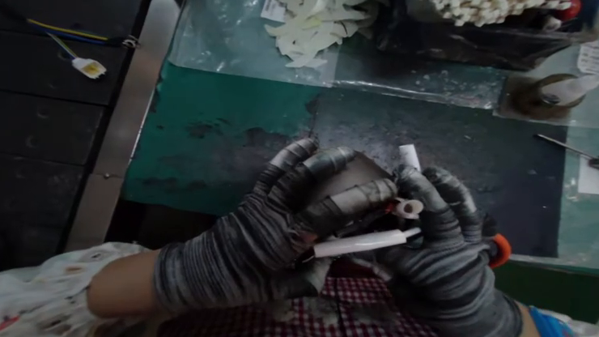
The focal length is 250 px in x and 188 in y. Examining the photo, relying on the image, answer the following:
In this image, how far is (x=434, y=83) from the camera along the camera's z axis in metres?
0.314

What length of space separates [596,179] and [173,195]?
0.500 metres

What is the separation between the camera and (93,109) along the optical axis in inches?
12.26

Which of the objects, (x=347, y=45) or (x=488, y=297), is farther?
(x=347, y=45)

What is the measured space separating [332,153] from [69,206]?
13.34 inches

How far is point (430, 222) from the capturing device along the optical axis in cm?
17.1

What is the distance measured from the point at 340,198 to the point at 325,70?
239mm

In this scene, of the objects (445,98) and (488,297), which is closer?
(488,297)

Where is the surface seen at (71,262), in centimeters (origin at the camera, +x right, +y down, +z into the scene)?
(-17.8, 9.7, 18.9)

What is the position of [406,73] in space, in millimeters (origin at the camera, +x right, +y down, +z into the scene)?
(129, -150, 314)

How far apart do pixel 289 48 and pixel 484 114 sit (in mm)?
255

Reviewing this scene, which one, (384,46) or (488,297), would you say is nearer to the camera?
(488,297)

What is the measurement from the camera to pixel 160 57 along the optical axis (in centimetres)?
30.9

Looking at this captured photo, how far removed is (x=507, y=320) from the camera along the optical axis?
173 millimetres

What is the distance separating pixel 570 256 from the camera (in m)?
0.293

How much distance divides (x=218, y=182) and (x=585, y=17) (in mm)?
437

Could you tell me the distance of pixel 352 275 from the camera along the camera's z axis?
0.307 m

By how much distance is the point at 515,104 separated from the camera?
0.311 m

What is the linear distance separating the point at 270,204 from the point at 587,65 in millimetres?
443

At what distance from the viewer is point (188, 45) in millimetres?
310

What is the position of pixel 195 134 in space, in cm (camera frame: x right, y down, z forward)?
(-12.4, -5.3, 30.2)
